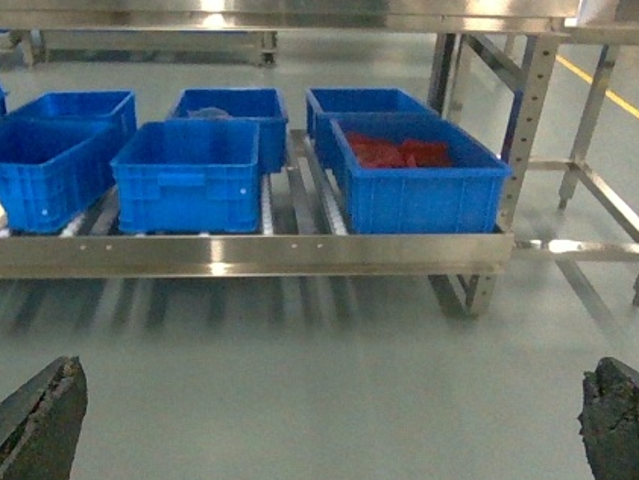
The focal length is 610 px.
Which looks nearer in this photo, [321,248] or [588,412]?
[588,412]

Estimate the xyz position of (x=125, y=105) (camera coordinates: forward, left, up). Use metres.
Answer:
(1.893, 0.619, 0.428)

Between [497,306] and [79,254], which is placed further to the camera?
[497,306]

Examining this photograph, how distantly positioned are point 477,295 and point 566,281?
40.3 centimetres

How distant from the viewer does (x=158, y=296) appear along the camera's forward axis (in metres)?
1.714

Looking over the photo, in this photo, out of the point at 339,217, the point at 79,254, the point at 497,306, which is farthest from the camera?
the point at 497,306

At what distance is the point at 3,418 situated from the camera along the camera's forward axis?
79mm

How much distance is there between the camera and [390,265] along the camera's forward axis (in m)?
1.389

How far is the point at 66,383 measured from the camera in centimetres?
8.7

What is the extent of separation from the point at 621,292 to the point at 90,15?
1634 mm

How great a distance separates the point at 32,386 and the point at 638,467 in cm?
8.7

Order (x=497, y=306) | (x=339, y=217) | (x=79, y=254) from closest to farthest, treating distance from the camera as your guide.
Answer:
(x=79, y=254) → (x=339, y=217) → (x=497, y=306)

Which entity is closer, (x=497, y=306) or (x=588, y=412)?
(x=588, y=412)

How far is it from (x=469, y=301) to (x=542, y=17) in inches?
31.85

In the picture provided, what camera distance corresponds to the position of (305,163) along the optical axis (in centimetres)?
193.1

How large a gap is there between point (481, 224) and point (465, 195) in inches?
3.57

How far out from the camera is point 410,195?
1350 millimetres

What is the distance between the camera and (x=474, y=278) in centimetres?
165.5

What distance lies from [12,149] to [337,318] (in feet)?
3.310

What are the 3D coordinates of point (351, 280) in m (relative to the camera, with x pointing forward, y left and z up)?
(1.842, -0.094, -0.123)

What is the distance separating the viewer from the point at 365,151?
164.3 centimetres

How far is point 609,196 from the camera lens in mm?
2001

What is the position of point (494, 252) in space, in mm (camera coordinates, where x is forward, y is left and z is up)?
(1414, -396, -30)
